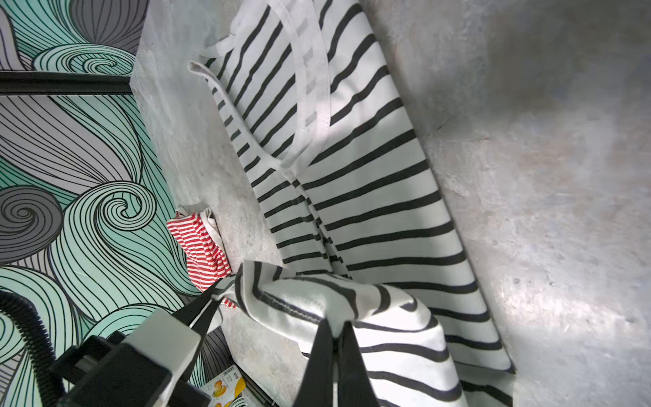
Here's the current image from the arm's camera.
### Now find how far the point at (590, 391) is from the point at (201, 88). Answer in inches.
16.6 inches

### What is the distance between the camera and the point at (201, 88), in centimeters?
30.0 centimeters

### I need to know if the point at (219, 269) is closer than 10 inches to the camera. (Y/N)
N

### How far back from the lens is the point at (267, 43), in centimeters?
19.5 centimeters

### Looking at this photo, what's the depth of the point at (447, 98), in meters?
0.121 meters

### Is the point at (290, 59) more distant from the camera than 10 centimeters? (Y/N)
Y

